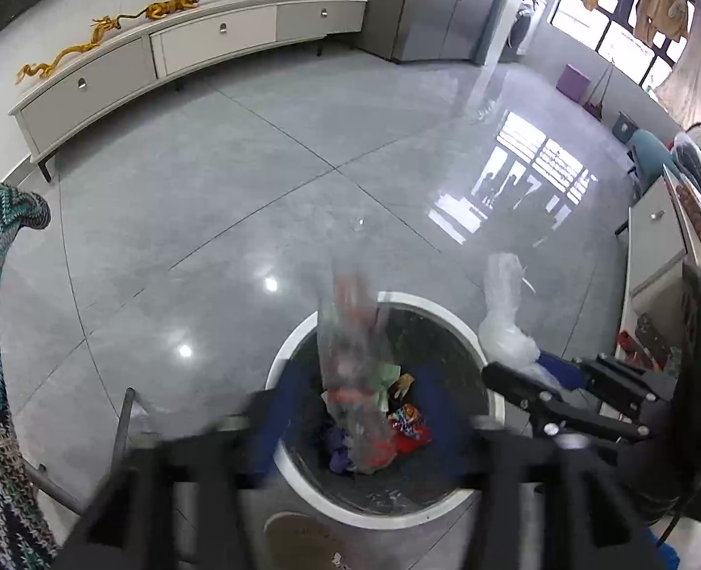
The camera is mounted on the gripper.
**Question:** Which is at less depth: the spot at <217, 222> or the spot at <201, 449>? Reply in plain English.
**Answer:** Of the spot at <201, 449> and the spot at <217, 222>, the one nearer the lens is the spot at <201, 449>.

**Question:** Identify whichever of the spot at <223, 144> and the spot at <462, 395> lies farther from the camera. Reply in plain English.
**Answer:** From the camera's viewpoint, the farther of the spot at <223, 144> and the spot at <462, 395> is the spot at <223, 144>.

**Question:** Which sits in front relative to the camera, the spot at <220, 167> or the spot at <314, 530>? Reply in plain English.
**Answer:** Looking at the spot at <220, 167> and the spot at <314, 530>, the camera sits closer to the spot at <314, 530>.

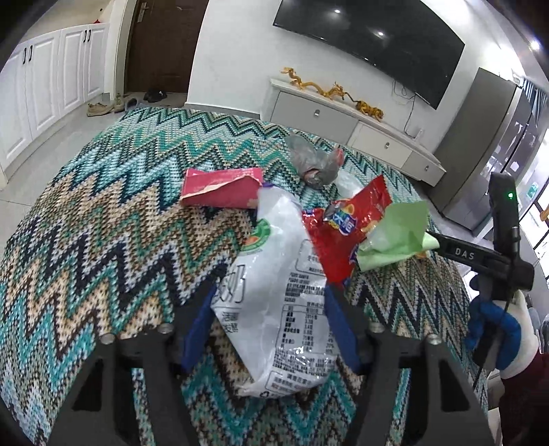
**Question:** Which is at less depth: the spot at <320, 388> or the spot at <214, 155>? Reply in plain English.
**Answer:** Of the spot at <214, 155> and the spot at <320, 388>, the one nearer the lens is the spot at <320, 388>.

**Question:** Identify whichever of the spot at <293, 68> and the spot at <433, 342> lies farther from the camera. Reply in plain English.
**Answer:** From the camera's viewpoint, the farther of the spot at <293, 68> and the spot at <433, 342> is the spot at <293, 68>.

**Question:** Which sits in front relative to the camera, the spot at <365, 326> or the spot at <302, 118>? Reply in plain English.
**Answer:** Looking at the spot at <365, 326> and the spot at <302, 118>, the camera sits closer to the spot at <365, 326>.

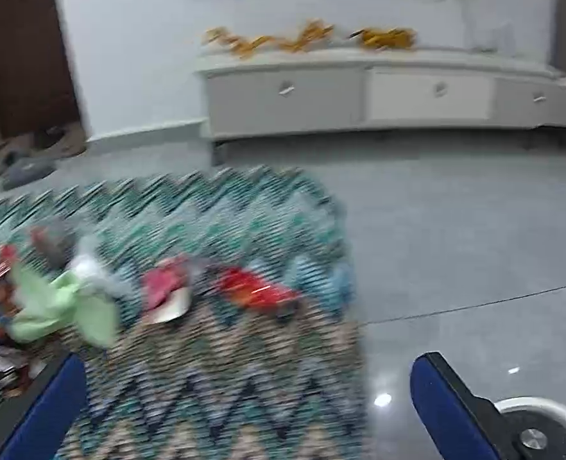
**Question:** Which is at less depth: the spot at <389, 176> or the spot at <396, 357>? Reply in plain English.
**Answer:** Of the spot at <396, 357> and the spot at <389, 176>, the one nearer the lens is the spot at <396, 357>.

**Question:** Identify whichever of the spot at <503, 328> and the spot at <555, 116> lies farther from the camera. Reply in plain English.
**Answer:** From the camera's viewpoint, the farther of the spot at <503, 328> and the spot at <555, 116> is the spot at <555, 116>.

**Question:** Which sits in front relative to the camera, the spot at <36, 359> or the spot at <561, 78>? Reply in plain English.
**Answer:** Looking at the spot at <36, 359> and the spot at <561, 78>, the camera sits closer to the spot at <36, 359>.

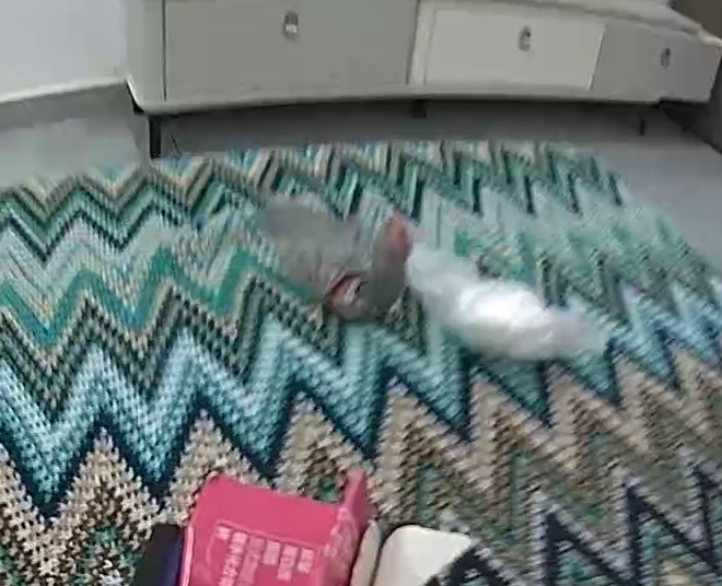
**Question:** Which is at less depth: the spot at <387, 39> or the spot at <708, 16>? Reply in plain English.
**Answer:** Of the spot at <708, 16> and the spot at <387, 39>, the one nearer the lens is the spot at <387, 39>.

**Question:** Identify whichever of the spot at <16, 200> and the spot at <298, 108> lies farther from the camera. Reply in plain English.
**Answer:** From the camera's viewpoint, the farther of the spot at <16, 200> and the spot at <298, 108> is the spot at <298, 108>.

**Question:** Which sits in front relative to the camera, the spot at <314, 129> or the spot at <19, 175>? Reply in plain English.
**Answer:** Looking at the spot at <314, 129> and the spot at <19, 175>, the camera sits closer to the spot at <19, 175>.

